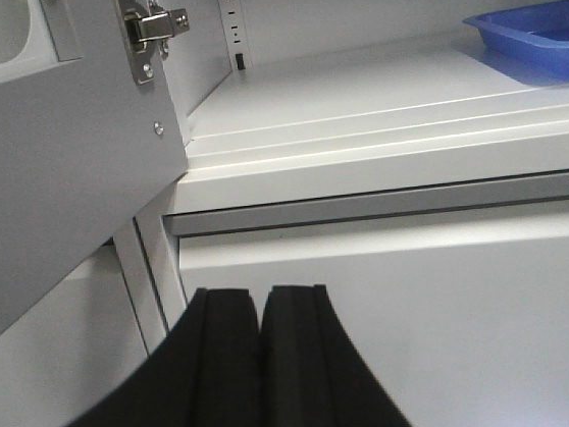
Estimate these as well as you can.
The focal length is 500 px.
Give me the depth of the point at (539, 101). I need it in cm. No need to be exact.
Depth: 35 cm.

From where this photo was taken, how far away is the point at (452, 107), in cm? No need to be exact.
Around 38 cm.

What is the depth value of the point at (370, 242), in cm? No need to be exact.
36 cm or so.

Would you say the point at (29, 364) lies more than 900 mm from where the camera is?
no

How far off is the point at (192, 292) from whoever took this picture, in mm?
381 mm, roughly.

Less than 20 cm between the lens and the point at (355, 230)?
no

